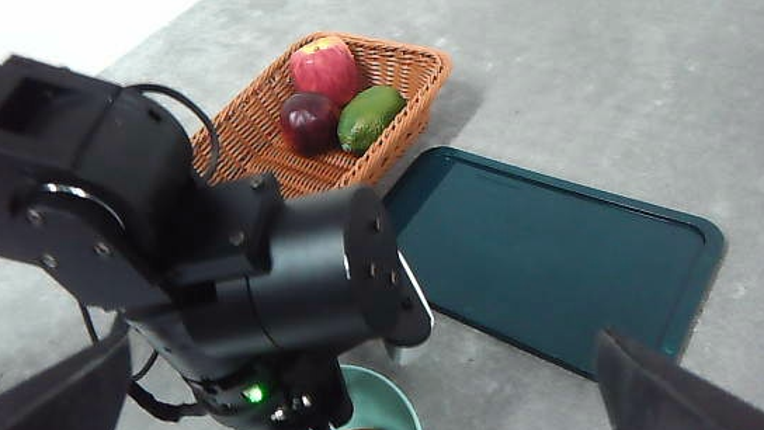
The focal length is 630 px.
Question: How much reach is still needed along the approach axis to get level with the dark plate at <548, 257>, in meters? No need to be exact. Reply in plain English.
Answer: The axial distance from the jaws to the dark plate at <548, 257> is 0.35m.

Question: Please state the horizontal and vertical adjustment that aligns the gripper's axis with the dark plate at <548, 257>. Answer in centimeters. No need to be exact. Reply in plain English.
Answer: The in-plane displacement from the gripper axis to the dark plate at <548, 257> amounts to 15cm right and 15cm down.

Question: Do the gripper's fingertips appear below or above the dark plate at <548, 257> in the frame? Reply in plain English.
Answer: The gripper's fingertips appear below the dark plate at <548, 257> in the frame.

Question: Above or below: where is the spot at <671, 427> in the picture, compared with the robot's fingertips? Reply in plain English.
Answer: In the picture, the spot at <671, 427> is below the robot's fingertips.

